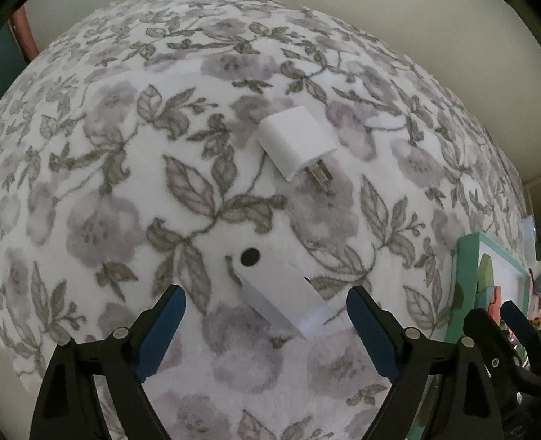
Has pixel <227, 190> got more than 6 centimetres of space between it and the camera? yes
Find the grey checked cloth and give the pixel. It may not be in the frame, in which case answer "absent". absent
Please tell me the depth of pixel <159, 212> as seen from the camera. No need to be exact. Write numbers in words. thirteen centimetres
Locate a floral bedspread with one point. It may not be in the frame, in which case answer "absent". <120, 196>
